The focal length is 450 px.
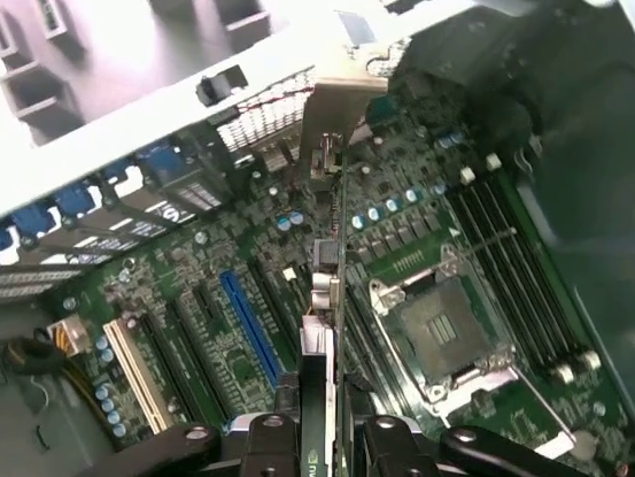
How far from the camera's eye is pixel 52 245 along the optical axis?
0.210 meters

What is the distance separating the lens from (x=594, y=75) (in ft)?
0.679

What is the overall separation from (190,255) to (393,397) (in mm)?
169

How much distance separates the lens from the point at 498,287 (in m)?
0.313

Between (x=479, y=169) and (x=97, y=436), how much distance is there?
0.308 m

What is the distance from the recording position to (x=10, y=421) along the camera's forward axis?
0.740 ft

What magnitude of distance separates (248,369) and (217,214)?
10.8 cm

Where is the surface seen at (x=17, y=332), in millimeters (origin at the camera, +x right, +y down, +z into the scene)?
(-179, 56, 260)

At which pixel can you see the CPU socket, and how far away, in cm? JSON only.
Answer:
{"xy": [439, 333], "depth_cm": 31.2}

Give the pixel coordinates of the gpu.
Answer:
(323, 312)

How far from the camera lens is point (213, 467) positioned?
93 mm

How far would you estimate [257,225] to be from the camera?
0.311 metres

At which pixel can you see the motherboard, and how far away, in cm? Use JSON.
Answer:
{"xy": [222, 368], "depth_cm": 30.3}

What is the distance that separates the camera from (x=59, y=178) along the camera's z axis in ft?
0.518

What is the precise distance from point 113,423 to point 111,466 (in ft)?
0.792

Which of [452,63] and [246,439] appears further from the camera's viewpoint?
[452,63]

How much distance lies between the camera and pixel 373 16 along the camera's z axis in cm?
18.3

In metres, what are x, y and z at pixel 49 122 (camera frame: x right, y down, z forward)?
(-0.183, -0.079, 0.301)

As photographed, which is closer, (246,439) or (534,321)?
(246,439)

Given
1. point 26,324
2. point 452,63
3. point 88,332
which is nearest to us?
point 452,63
